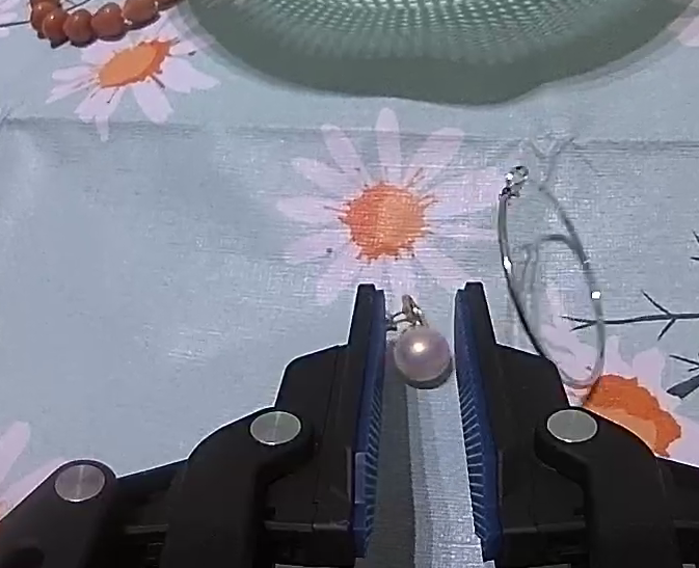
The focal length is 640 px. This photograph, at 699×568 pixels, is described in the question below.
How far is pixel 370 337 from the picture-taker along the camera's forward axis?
105 millimetres

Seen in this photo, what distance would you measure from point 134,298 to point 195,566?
0.327ft

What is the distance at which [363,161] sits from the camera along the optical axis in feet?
0.520

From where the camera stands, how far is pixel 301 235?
15.2cm

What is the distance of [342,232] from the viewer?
151 millimetres

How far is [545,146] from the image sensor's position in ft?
0.492

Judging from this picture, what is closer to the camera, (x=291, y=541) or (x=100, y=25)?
(x=291, y=541)

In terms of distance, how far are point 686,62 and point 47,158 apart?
0.621 feet

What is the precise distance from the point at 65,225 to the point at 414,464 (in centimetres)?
11.1

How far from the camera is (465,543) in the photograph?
11.2cm

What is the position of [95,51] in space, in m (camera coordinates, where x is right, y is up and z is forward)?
(-0.090, 0.076, 0.200)

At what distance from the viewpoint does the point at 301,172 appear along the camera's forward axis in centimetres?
16.0

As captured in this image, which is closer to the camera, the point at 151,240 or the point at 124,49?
the point at 151,240

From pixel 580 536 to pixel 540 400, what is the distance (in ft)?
0.081

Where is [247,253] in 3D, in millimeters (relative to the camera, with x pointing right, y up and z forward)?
(-24, 7, 152)

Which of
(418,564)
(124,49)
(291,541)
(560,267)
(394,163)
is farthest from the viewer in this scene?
(124,49)

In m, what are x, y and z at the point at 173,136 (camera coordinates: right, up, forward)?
(-0.050, 0.040, 0.172)

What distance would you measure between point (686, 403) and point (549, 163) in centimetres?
6.7

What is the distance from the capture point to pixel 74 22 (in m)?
0.201

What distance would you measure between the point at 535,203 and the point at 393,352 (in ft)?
0.159

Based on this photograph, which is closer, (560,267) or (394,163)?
(560,267)

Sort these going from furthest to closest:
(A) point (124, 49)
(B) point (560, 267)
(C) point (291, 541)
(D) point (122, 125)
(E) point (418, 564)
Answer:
(A) point (124, 49)
(D) point (122, 125)
(B) point (560, 267)
(E) point (418, 564)
(C) point (291, 541)

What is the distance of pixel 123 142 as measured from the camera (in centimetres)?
17.4
